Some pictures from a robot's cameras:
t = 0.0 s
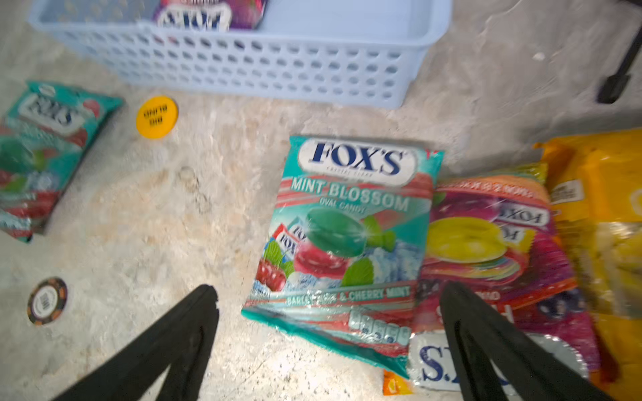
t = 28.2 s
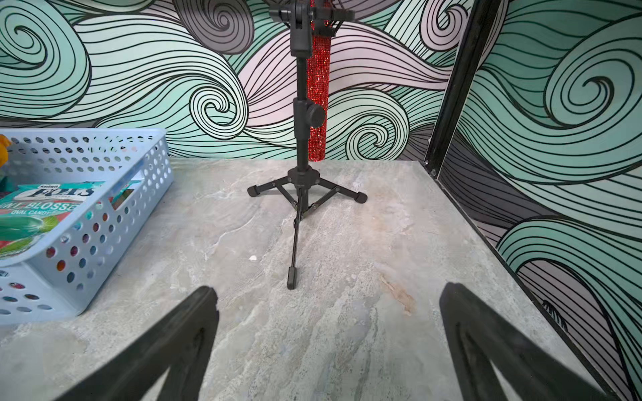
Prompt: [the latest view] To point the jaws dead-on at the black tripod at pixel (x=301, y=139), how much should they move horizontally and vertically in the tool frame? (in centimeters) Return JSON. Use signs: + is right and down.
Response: {"right_cm": -3.0, "down_cm": -2.0}

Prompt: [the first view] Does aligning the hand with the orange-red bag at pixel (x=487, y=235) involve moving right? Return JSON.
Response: {"estimate": true}

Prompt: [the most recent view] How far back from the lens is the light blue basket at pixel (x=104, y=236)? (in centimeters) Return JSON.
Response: {"estimate_cm": 25.2}

